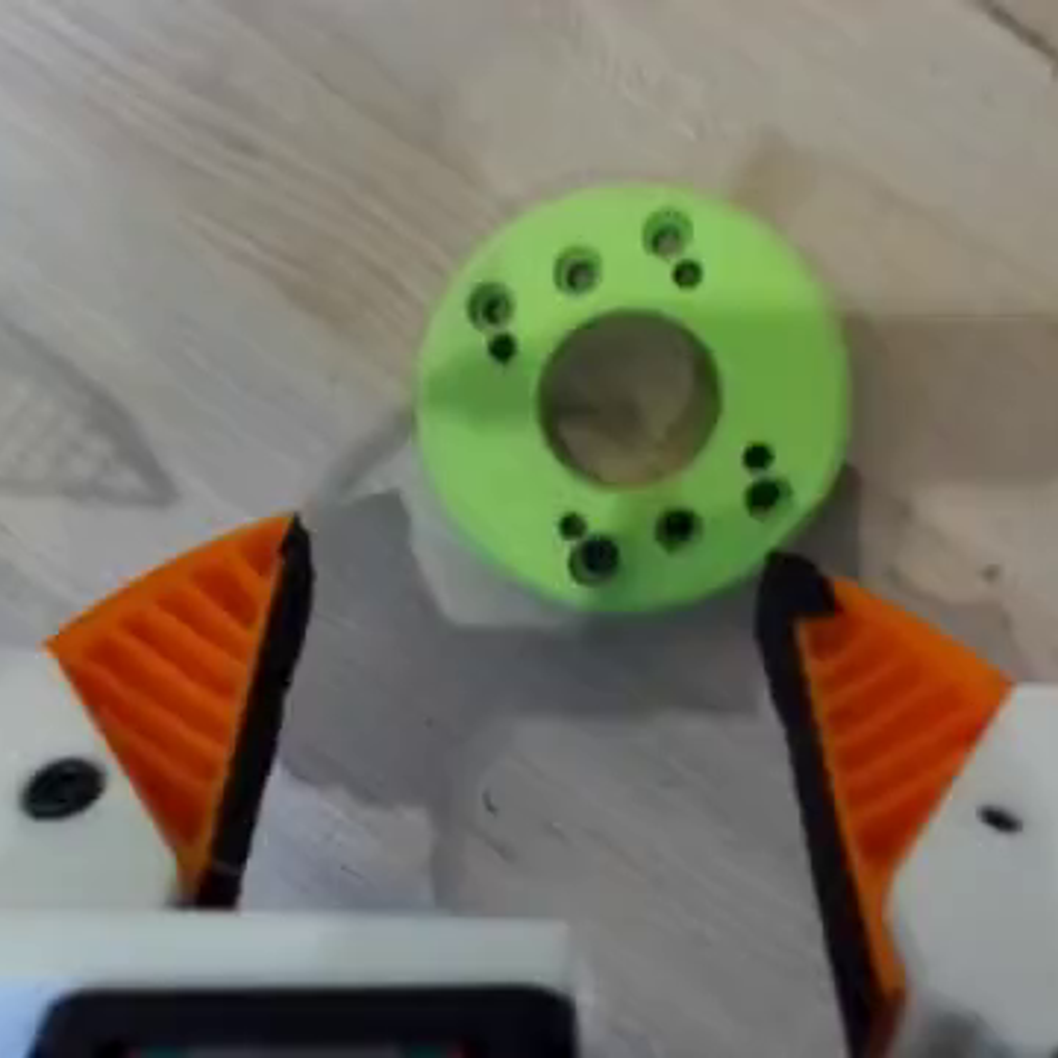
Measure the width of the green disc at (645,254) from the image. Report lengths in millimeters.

Somewhere near 86 mm.

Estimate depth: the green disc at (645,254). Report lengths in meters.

0.214 m, roughly.

